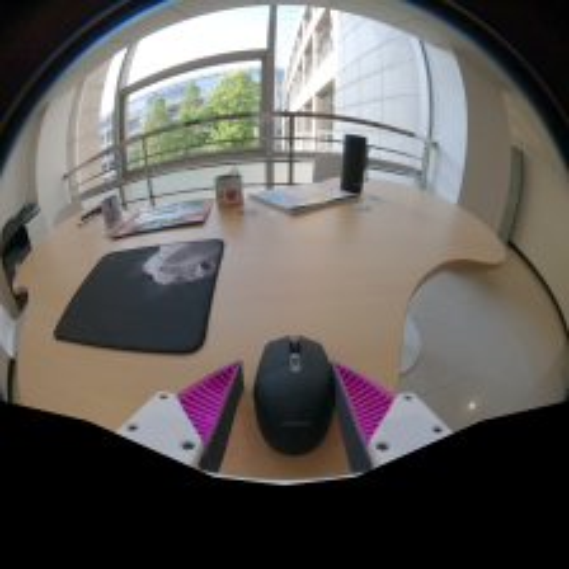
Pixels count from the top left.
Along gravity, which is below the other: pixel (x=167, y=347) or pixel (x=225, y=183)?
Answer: Pixel (x=167, y=347)
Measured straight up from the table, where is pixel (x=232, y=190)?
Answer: About 5.4cm
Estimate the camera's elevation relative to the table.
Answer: About 19.0cm
